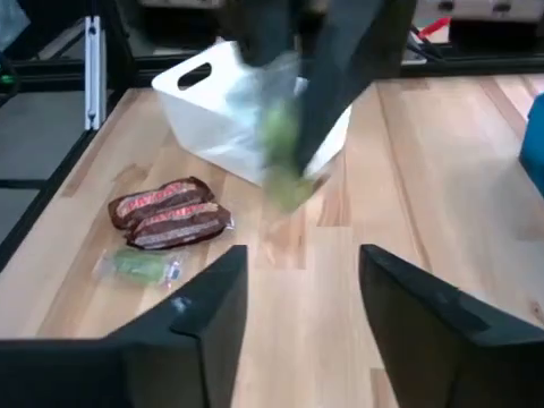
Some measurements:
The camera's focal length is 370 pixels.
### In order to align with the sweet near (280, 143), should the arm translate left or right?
left

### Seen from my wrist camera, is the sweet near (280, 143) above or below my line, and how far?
3.2 centimetres up

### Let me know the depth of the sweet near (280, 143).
11.8 centimetres

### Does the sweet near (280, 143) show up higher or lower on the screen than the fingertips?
higher

